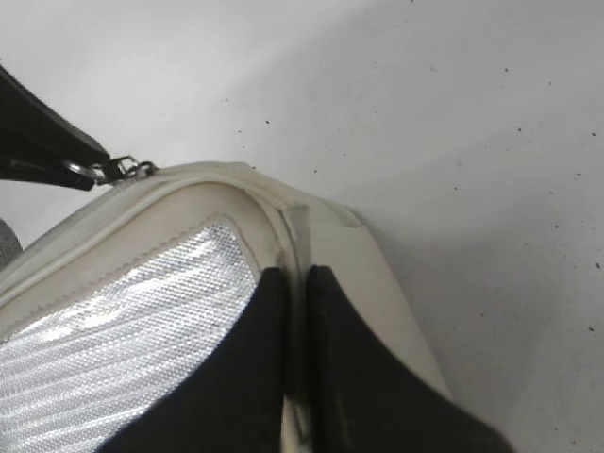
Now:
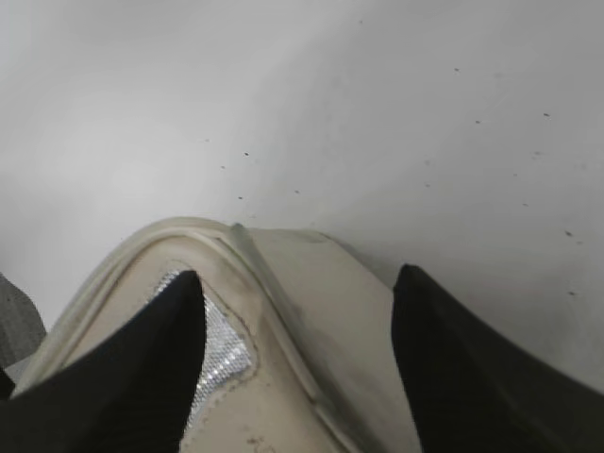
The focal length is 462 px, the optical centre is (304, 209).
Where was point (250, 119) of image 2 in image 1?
[278, 82]
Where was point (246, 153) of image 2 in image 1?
[267, 120]
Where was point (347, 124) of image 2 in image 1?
[383, 105]
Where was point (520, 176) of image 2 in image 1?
[560, 193]
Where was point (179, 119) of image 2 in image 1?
[200, 68]
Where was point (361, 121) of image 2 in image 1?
[399, 104]
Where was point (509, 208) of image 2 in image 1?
[542, 224]
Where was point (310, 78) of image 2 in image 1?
[352, 49]
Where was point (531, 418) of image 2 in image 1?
on the gripper
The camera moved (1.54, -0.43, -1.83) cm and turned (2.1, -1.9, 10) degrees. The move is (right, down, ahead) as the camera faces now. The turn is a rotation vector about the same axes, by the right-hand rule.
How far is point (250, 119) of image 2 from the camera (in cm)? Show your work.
Same point in image 1: (278, 82)
Lens distortion: small
Corrected for the turn = (278, 82) rotated by (-2.1, 1.9, -10) degrees = (273, 105)
Disparity in x = 273 - 250 = 23 px
Pixels from centre = 273 - 304 = -31 px
Depth = (focal length * move right - pixels from centre * move ahead) / disparity = (462 * 1.54 - (-31) * (-1.83)) / 23 = (711.48 - 56.73) / 23 = 654.75 / 23 = 28.5 cm
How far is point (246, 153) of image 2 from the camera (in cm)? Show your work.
Same point in image 1: (267, 120)
Lens distortion: small
Corrected for the turn = (267, 120) rotated by (-2.1, 1.9, -10) degrees = (269, 144)
Disparity in x = 269 - 246 = 23 px
Pixels from centre = 269 - 304 = -35 px
Depth = (focal length * move right - pixels from centre * move ahead) / disparity = (462 * 1.54 - (-35) * (-1.83)) / 23 = (711.48 - 64.05) / 23 = 647.43 / 23 = 28.1 cm
